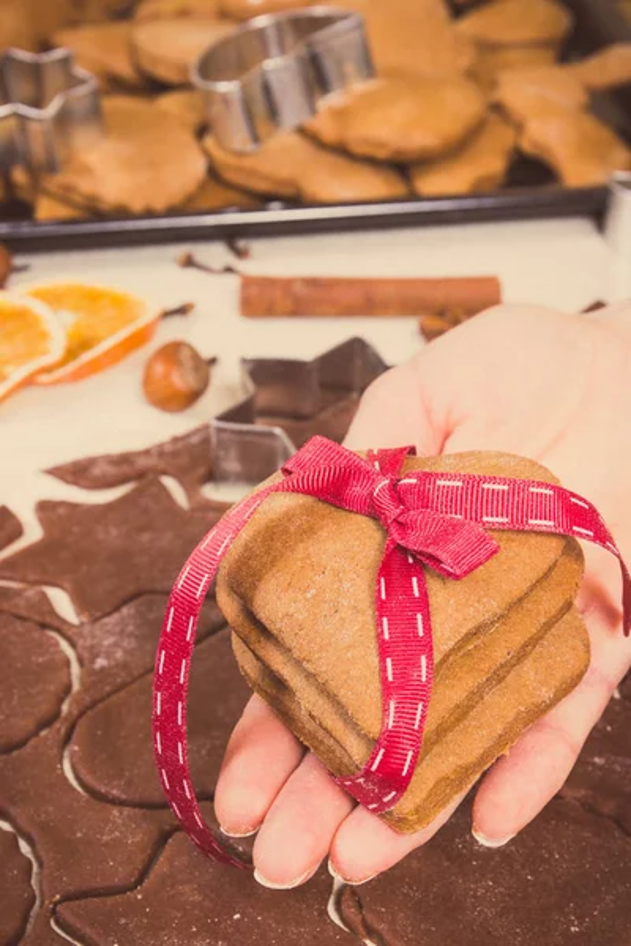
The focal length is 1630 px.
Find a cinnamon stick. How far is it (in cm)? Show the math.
Location: (365, 295)
Opposite edges: (242, 298), (500, 292)
Apparent size = sqrt((500 - 242)^2 + (298 - 292)^2) = 258 px
Actual size ≈ 7.8 cm
Depth = focal length * actual size / apparent size = 1630 * 7.8 / 258 = 49.3 cm
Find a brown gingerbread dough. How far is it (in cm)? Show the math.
Location: (467, 634)
Opposite edges: (218, 593), (581, 675)
Apparent size = sqrt((581 - 218)^2 + (675 - 593)^2) = 372 px
Actual size ≈ 7.6 cm
Depth = focal length * actual size / apparent size = 1630 * 7.6 / 372 = 33.3 cm
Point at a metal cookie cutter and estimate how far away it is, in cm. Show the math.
Location: (280, 71)
Opposite edges: (207, 112), (363, 26)
Apparent size = sqrt((363 - 207)^2 + (112 - 26)^2) = 178 px
Actual size ≈ 6.2 cm
Depth = focal length * actual size / apparent size = 1630 * 6.2 / 178 = 56.8 cm
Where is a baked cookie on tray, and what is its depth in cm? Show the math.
Location: (306, 171)
Opposite edges: (209, 155), (407, 186)
Apparent size = sqrt((407 - 209)^2 + (186 - 155)^2) = 200 px
Actual size ≈ 6.7 cm
Depth = focal length * actual size / apparent size = 1630 * 6.7 / 200 = 54.6 cm
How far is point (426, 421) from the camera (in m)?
0.394
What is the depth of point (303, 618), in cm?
32.9
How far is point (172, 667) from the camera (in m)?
0.333
